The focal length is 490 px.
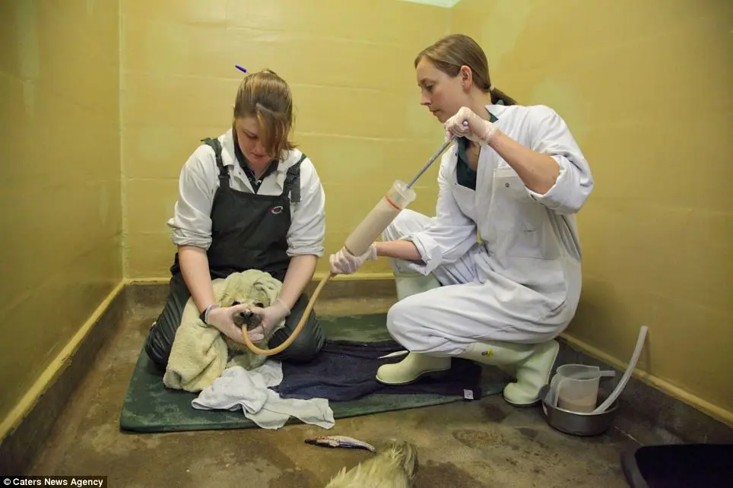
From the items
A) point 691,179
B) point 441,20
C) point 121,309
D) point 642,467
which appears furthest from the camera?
point 441,20

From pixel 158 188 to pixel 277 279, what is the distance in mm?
908

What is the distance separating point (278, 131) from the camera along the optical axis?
56.6 inches

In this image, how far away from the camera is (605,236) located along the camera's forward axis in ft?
5.23

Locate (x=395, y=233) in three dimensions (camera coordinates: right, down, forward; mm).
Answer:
(104, -37, 1797)

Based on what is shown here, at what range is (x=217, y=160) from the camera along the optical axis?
1.57 metres

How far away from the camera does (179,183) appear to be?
1.57m

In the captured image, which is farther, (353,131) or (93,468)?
(353,131)

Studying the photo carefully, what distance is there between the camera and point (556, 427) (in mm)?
1404

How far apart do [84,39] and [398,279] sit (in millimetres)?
1313

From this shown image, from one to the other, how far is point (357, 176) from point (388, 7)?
85 cm

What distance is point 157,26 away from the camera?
215cm

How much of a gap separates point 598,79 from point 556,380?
0.97 metres

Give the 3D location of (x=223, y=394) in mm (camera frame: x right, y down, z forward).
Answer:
(-405, 427, 1397)

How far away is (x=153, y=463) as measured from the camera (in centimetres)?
116

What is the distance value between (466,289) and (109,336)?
134cm

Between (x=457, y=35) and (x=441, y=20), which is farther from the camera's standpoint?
(x=441, y=20)

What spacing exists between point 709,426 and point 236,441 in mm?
1219

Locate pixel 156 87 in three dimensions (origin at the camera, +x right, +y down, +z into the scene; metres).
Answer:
(-0.93, -0.69, 2.19)

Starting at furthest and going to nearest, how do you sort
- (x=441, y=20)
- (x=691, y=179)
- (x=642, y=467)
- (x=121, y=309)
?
(x=441, y=20) → (x=121, y=309) → (x=691, y=179) → (x=642, y=467)

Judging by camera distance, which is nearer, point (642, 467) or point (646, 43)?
point (642, 467)

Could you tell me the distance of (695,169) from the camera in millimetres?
1307

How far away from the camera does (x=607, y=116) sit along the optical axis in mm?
1574
